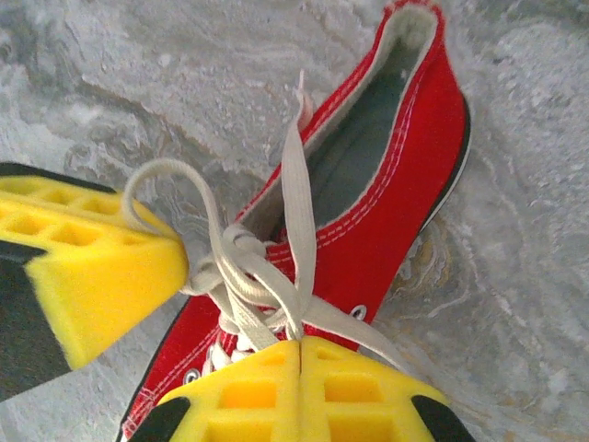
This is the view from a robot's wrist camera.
If a visual-servo error is the marble @ (113,85)'s pixel position minus the red shoe @ (385,142)'s, does the x part of that error point right or left? left
Splitting the photo down the middle, which half would be wrong to throw away if the marble @ (113,85) is needed, left or right? left
If each half of the frame held a separate inventory, which half's inventory, left or right, would contain the red shoe @ (385,142)? right
